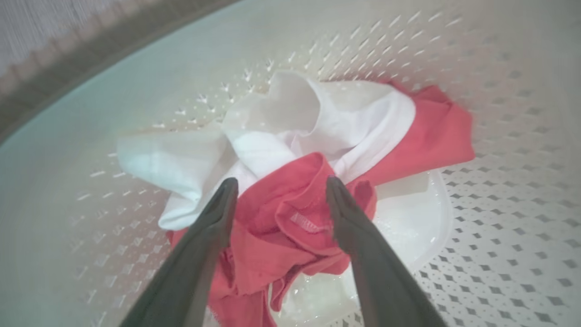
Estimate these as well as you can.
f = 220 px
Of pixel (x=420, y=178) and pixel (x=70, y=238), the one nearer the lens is pixel (x=70, y=238).
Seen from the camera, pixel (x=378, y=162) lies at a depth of 15.7 cm.
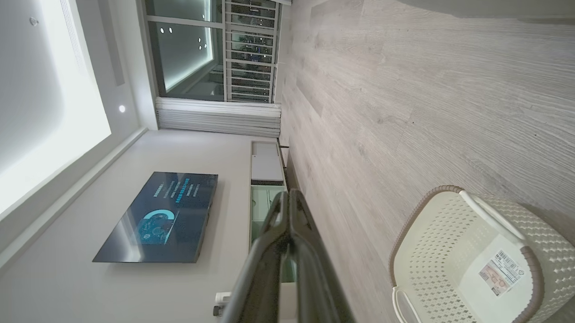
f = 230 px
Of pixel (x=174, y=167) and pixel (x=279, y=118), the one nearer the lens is pixel (x=174, y=167).
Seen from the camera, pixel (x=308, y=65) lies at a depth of 216.8 cm.
